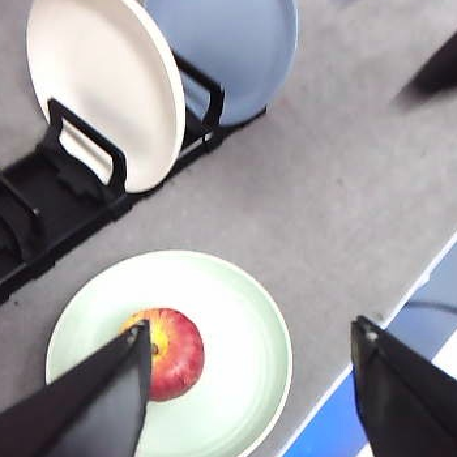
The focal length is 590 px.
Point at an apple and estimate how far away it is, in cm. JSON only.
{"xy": [178, 361], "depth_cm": 45.2}
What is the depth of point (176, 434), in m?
0.472
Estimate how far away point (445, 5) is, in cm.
84.6
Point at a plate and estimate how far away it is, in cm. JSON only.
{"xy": [99, 54], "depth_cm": 55.4}
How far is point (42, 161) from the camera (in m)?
0.606
